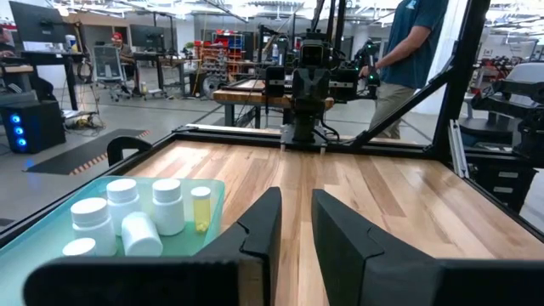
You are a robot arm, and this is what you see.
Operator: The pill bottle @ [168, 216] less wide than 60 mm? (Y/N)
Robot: Y
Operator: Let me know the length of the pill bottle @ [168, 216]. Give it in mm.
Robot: 76 mm
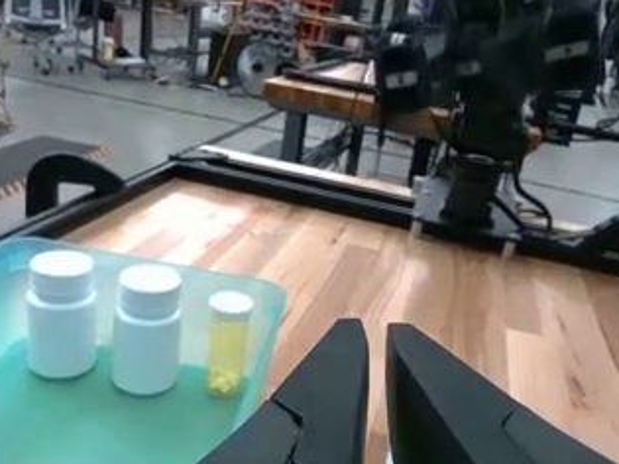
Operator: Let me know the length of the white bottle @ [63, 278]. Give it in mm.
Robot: 79 mm
